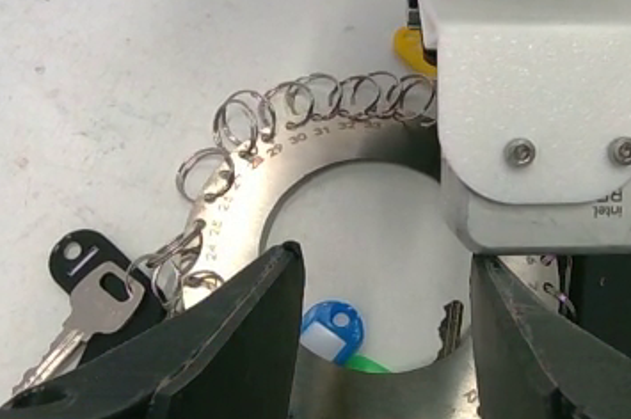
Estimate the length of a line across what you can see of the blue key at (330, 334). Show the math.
Physical span: about 2.1 cm
Edges: (321, 355), (345, 302)
Span in pixels = sqrt((345 - 321)^2 + (355 - 302)^2) = 58 px
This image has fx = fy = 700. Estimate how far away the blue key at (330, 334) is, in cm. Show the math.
Depth = focal length * physical span / span in pixels = 700 * 2.1 / 58 = 25.3 cm
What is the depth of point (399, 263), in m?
0.266
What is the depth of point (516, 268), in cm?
26.9
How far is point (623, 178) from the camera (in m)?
0.131
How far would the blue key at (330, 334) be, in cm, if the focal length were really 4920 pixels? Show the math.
Depth = focal length * physical span / span in pixels = 4920 * 2.1 / 58 = 178.1 cm
